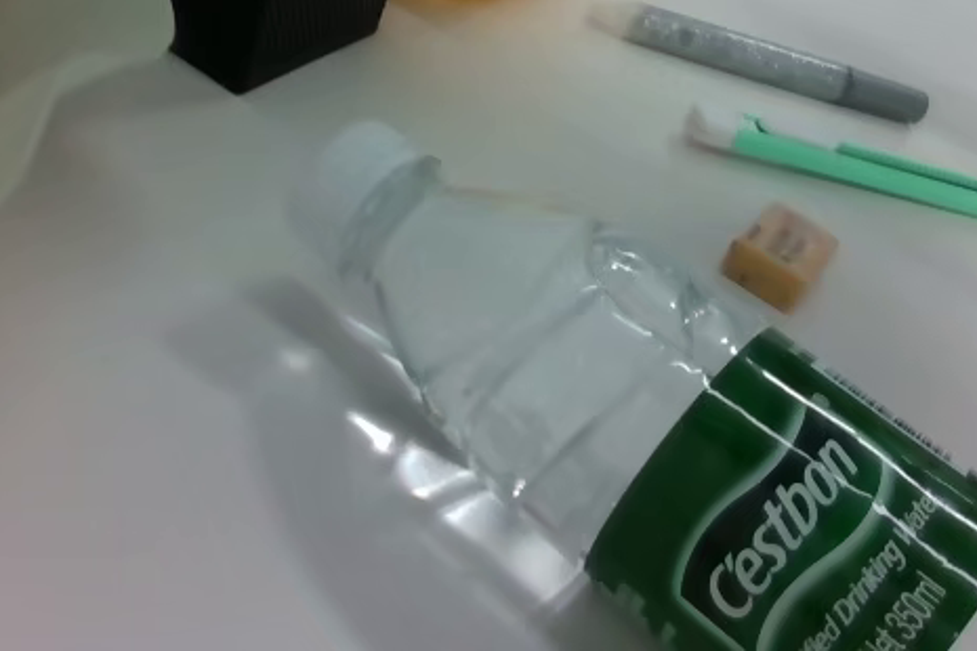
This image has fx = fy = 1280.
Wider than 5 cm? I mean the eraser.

No.

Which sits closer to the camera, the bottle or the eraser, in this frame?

The bottle.

